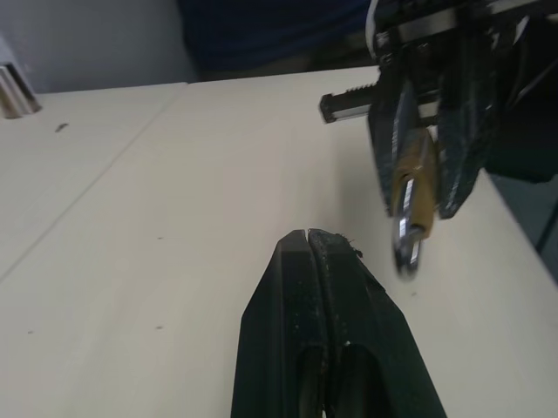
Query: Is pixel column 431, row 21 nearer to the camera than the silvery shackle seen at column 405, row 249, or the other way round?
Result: the silvery shackle seen at column 405, row 249
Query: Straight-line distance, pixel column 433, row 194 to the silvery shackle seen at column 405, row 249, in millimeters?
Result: approximately 20 millimeters
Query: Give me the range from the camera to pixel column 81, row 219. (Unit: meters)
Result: approximately 0.315 meters
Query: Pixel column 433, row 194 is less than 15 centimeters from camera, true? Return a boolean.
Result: true
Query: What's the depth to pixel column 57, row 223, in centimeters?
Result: approximately 31.5 centimeters
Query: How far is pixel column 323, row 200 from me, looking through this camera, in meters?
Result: approximately 0.288 meters
